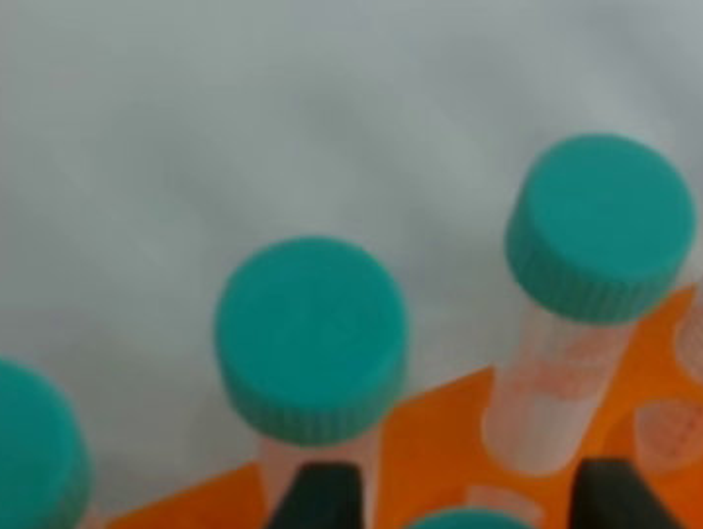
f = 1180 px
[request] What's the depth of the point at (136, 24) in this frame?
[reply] It's 0.245 m away.
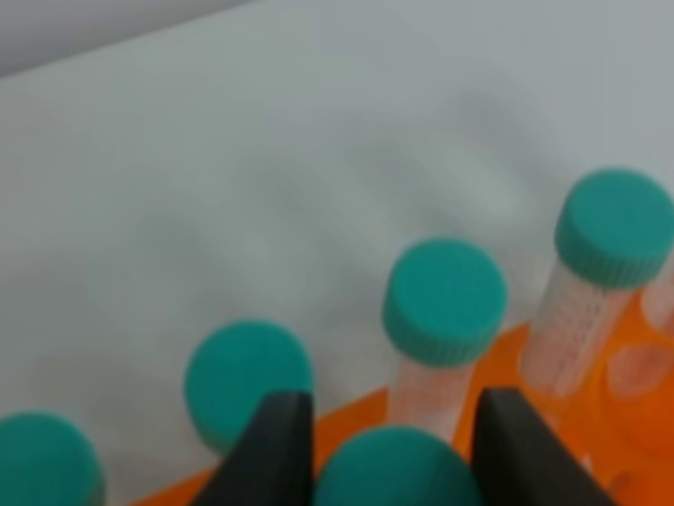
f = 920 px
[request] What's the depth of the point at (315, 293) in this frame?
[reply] It's 0.232 m away.
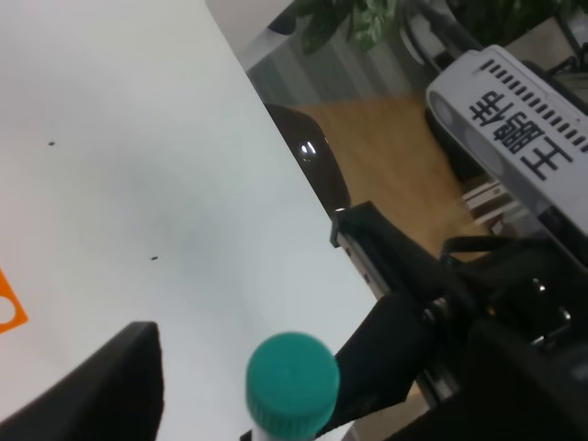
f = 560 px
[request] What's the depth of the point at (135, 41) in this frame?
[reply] It's 0.429 m away.
